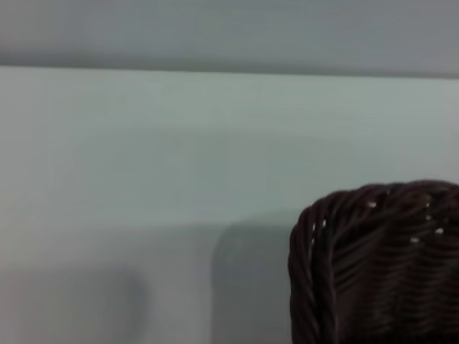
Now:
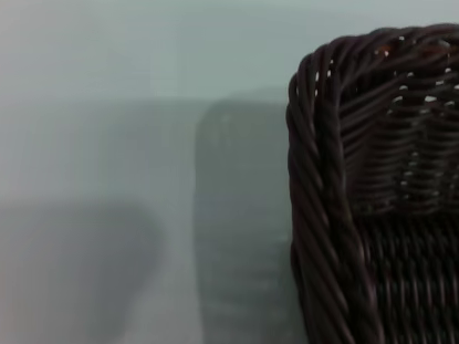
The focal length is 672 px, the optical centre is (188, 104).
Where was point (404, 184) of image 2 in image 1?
[398, 308]
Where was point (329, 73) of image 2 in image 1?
[324, 224]
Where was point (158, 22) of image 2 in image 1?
[178, 154]
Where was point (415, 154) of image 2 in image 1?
[406, 284]
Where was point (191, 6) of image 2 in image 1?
[207, 137]
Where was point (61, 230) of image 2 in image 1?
out of view
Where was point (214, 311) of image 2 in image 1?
out of view
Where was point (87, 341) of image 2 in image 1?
out of view
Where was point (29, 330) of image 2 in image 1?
out of view
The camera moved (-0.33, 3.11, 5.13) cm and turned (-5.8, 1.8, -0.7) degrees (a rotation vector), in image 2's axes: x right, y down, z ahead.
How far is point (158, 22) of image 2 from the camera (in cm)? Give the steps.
Same point in image 1: (178, 154)
Lens distortion: small
Without the rotation = (178, 154) rotated by (5.8, -1.8, 0.7) degrees = (157, 86)
Disparity in y = 86 − 22 = 64 px
Pixels from centre = 86 − 104 = -18 px
Depth = (focal length × move down − pixels from centre × move ahead) / disparity = (672 × 3.11 − (-18) × 5.13) / 64 = (2089.92 − (-92.34)) / 64 = 2182.26 / 64 = 34.1 cm
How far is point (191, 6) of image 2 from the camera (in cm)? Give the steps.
Same point in image 1: (207, 137)
Lens distortion: small
Without the rotation = (207, 137) rotated by (5.8, -1.8, 0.7) degrees = (186, 69)
Disparity in y = 69 − 6 = 63 px
Pixels from centre = 69 − 104 = -35 px
Depth = (focal length × move down − pixels from centre × move ahead) / disparity = (672 × 3.11 − (-35) × 5.13) / 63 = (2089.92 − (-179.55)) / 63 = 2269.47 / 63 = 36.0 cm
